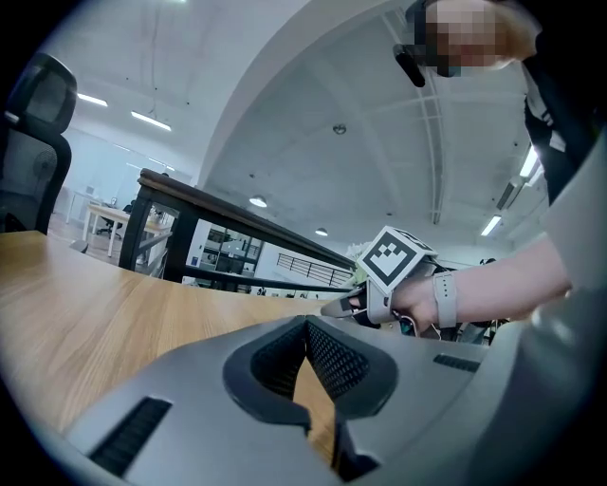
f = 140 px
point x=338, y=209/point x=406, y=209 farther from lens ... Point x=338, y=209
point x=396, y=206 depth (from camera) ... 4.41m
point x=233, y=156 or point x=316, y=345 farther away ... Point x=233, y=156
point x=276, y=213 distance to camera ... 7.00m
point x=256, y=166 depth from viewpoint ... 4.12m
